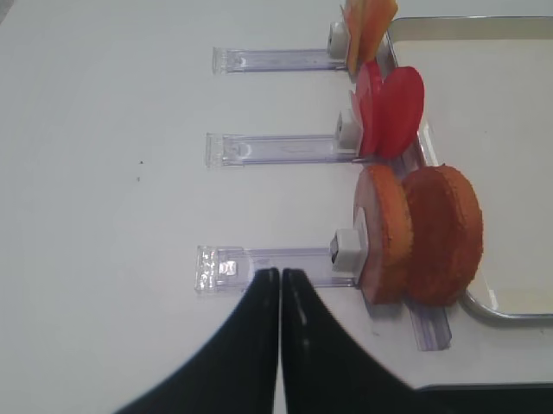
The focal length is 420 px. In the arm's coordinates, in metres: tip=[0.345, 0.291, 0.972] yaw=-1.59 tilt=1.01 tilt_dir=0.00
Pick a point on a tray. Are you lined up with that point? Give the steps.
Tray: pixel (484, 304)
Spot straight below the gripper: (289, 410)
Gap right in the picture ≈ 0.153 m
Gap up in the picture ≈ 0.072 m
Picture right, in the arm's axes = (cos(yaw), sin(yaw)) = (cos(-1.59), sin(-1.59)) = (-0.019, -1.000)
Picture up, in the arm's axes = (-sin(yaw), cos(yaw)) = (1.000, -0.019)
Move = gap right × picture right + gap up × picture up = 0.153 × (-0.019, -1.000) + 0.072 × (1.000, -0.019) = (0.069, -0.154) m
Goal = tip + move = (0.345, 0.291) + (0.069, -0.154) = (0.414, 0.137) m
Length of the move = √(0.069² + (-0.154)²) = 0.169 m
Lined up (within 0.02 m)? 0.169 ≥ 0.02, so no
